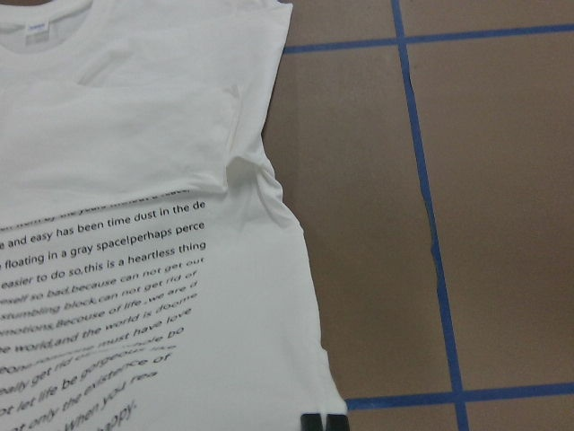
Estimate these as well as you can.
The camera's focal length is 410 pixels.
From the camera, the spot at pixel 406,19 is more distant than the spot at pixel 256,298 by 16 centimeters.
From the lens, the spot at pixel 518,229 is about 42 centimeters away.
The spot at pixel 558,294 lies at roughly 40 centimeters from the camera.
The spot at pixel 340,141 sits 47 centimeters from the camera.
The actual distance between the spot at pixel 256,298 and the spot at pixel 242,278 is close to 2 centimeters.
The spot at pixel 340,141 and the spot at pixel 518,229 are 21 centimeters apart.
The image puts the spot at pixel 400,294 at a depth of 42 centimeters.
